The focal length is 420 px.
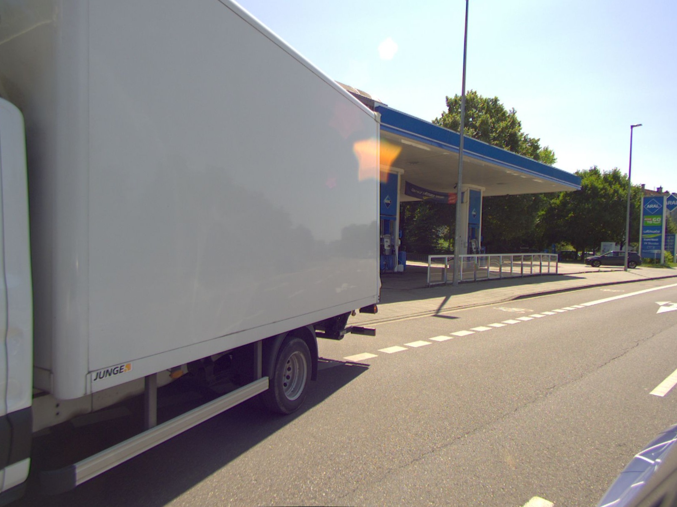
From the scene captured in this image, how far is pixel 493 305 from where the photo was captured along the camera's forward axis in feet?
39.1

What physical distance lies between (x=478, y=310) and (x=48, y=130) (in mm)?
10277

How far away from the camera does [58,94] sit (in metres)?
1.99

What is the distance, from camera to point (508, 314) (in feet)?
33.5

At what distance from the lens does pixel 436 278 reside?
1807 centimetres

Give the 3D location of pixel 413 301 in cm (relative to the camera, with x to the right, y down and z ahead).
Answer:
(202, 126, 1157)

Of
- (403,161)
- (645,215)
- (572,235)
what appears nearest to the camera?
(403,161)

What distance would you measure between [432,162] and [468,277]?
5.18 metres

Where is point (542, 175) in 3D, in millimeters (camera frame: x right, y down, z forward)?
(9937, -3683, 21214)

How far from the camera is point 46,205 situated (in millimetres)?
2075

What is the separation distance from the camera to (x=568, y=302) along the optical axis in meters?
12.7

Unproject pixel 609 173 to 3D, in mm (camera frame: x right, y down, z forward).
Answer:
(32680, -9409, 52933)

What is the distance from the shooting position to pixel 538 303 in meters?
12.3

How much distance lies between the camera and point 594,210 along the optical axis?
5009 centimetres

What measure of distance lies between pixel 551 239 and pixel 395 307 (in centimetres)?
5534

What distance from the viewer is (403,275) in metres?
19.0

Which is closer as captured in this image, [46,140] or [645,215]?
[46,140]

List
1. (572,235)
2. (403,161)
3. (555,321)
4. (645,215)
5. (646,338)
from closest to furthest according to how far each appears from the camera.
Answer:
(646,338)
(555,321)
(403,161)
(645,215)
(572,235)

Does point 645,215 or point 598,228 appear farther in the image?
point 598,228

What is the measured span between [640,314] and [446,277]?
825 cm

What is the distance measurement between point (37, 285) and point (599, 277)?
24.7 metres

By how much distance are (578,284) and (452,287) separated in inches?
260

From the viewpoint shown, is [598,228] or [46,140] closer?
[46,140]
